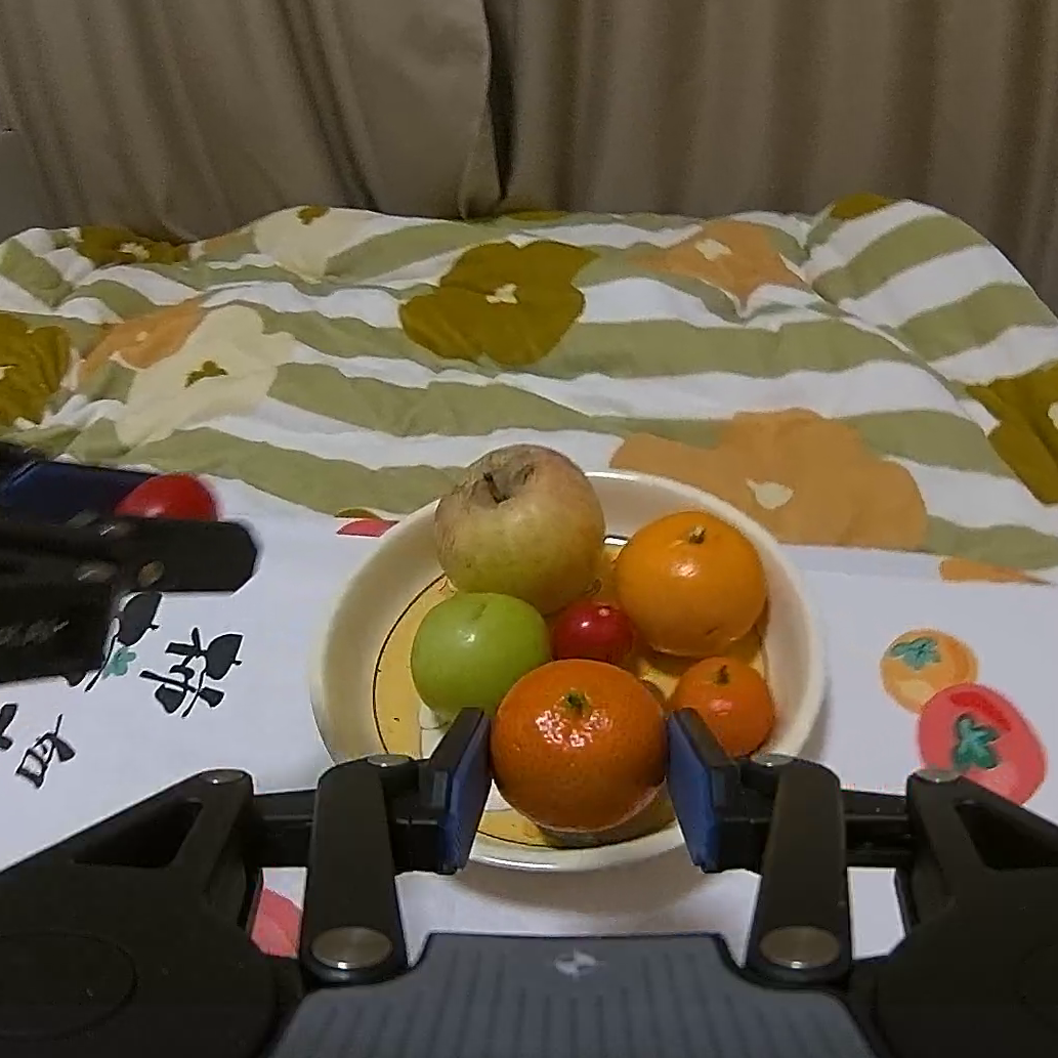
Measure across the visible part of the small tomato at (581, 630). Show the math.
Real size ≈ 3.3 cm
Edges: (550, 627), (635, 636)
Size in the image = sqrt((635 - 550)^2 + (636 - 627)^2) = 85 px
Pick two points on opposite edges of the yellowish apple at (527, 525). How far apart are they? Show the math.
Real size ≈ 6.9 cm
Edges: (440, 502), (602, 546)
Size in the image = sqrt((602 - 440)^2 + (546 - 502)^2) = 168 px
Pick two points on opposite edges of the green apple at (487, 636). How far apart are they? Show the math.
Real size ≈ 5.3 cm
Edges: (421, 699), (524, 601)
Size in the image = sqrt((524 - 421)^2 + (699 - 601)^2) = 142 px
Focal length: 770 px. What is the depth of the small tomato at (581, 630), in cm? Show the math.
Distance from the camera = focal length * real size / size in the image = 770 * 3.3 / 85 = 29.9 cm
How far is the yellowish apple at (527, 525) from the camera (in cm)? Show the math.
Distance from the camera = focal length * real size / size in the image = 770 * 6.9 / 168 = 31.6 cm
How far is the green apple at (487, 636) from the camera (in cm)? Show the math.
Distance from the camera = focal length * real size / size in the image = 770 * 5.3 / 142 = 28.7 cm
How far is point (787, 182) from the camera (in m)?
1.175
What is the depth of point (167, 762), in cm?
29.0
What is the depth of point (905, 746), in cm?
27.7
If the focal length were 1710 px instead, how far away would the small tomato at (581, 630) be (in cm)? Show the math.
Distance from the camera = focal length * real size / size in the image = 1710 * 3.3 / 85 = 66.4 cm
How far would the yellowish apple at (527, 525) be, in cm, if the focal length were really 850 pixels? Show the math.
Distance from the camera = focal length * real size / size in the image = 850 * 6.9 / 168 = 34.9 cm
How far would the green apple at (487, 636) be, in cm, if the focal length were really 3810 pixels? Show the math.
Distance from the camera = focal length * real size / size in the image = 3810 * 5.3 / 142 = 142.2 cm
